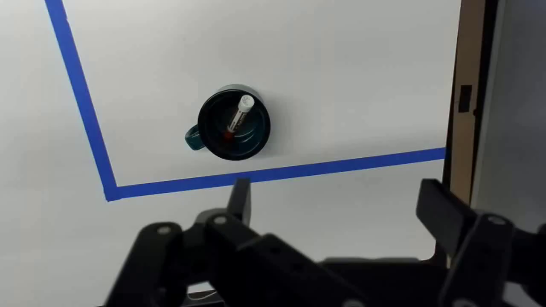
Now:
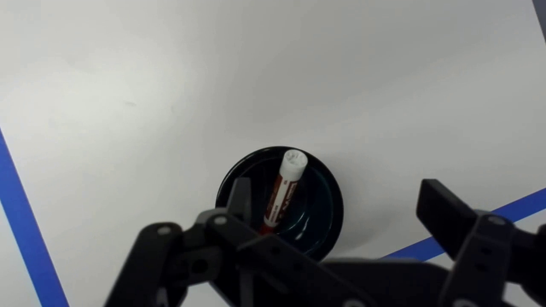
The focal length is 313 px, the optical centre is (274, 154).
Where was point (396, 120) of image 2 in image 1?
[330, 85]
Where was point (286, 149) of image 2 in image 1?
[243, 93]
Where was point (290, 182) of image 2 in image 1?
[242, 112]
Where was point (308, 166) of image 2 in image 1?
[254, 106]
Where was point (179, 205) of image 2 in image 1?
[177, 104]
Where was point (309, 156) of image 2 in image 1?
[255, 99]
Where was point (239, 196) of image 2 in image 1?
on the gripper
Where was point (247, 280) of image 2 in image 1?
on the gripper
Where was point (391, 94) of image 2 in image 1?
[332, 67]
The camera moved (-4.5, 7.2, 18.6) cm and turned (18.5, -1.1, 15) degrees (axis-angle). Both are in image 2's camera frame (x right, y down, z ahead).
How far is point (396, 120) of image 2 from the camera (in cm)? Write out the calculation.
In image 1: (330, 85)
Lens distortion: small
With the camera's turn undone = (330, 85) rotated by (-18.5, 1.1, -15) degrees = (328, 173)
Shift in x = 328 - 396 = -68 px
Pixels from centre = 328 - 274 = 54 px
Depth = (focal length * move right - pixels from centre * move ahead) / shift = (313 * (-4.5) - 54 * 18.6) / (-68) = (-1408.5 - 1004.4) / (-68) = -2412.9 / (-68) = 35.5 cm
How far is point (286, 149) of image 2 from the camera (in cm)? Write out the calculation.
In image 1: (243, 93)
Lens distortion: small
With the camera's turn undone = (243, 93) rotated by (-18.5, 1.1, -15) degrees = (248, 203)
Shift in y = 203 - 149 = 54 px
Pixels from centre = 203 - 154 = 49 px
Depth = (focal length * move down - pixels from centre * move ahead) / shift = (313 * 7.2 - 49 * 18.6) / 54 = (2253.6 - 911.4) / 54 = 1342.2 / 54 = 24.9 cm
